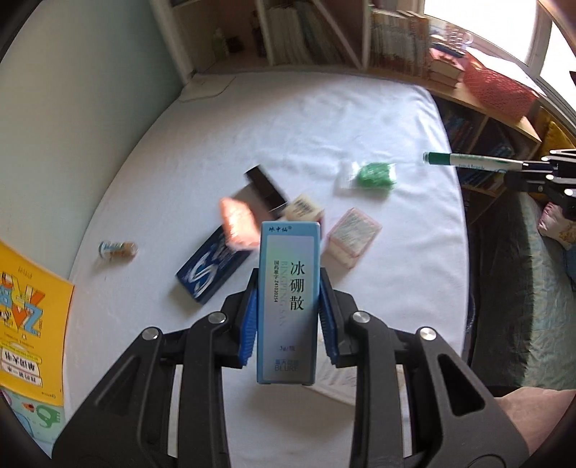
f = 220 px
Kindly provide the distance between the white round table at (324, 119) and the light blue medicine box at (288, 302). Give it in cm. Return JSON.
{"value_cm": 35.8}

Kindly provide the distance between pixel (448, 311) and pixel (178, 112). Give it in cm. Return JSON.
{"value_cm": 66.4}

Kindly provide the distance between pixel (309, 59) and pixel (207, 338). Give it in cm. Return JSON.
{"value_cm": 65.1}

Kindly provide the distance between pixel (406, 191) and pixel (192, 275). Give it in cm. Return JSON.
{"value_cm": 30.2}

In this photo, does the white round table at (324, 119) lie less than 87 cm from the point the shot was taken from? Return JSON.
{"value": true}

What is the distance between the camera and the light blue medicine box at (288, 302), in cm? Return JSON.
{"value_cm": 9.5}

Is pixel (178, 112) nearer the camera than pixel (207, 338) is? Return JSON.
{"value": false}

Estimate the distance from the camera to pixel (192, 275). Give it in cm. Return JSON.
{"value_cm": 24.1}

